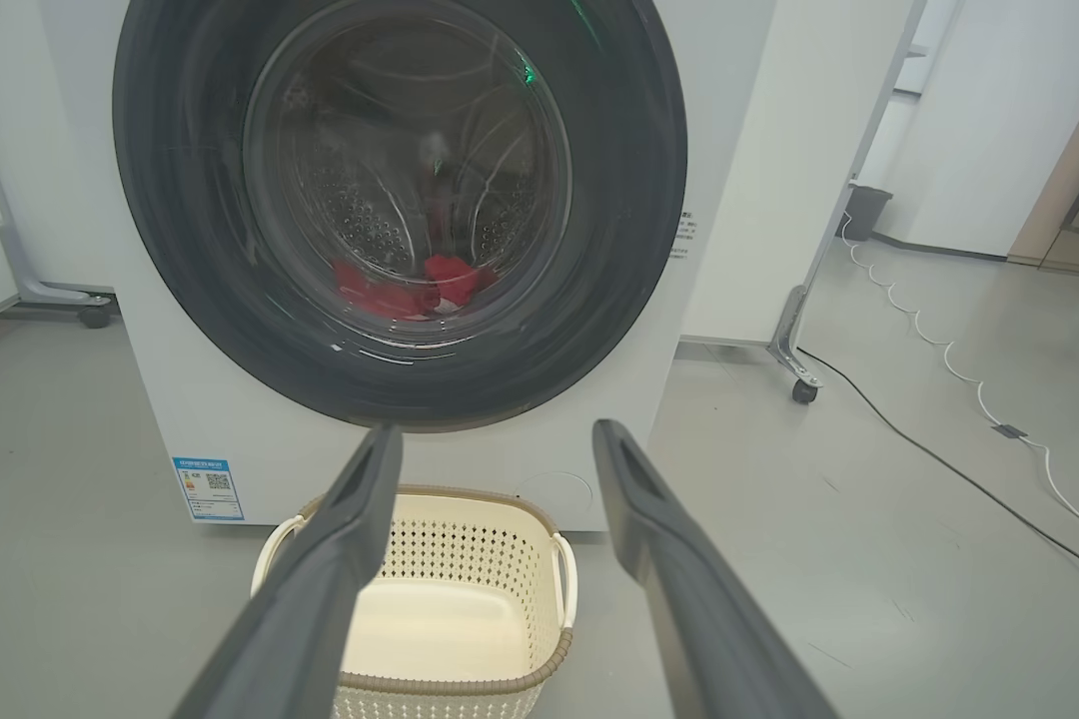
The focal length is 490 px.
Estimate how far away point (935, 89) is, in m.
2.26
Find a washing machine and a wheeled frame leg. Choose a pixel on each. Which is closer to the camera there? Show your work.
Washing machine: pixel (389, 273), depth ≈ 53.7 cm
Wheeled frame leg: pixel (783, 341), depth ≈ 116.8 cm
Comparison: 53.7 < 116.8
Answer: washing machine
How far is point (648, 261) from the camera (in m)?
0.44
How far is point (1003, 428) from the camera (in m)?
1.10
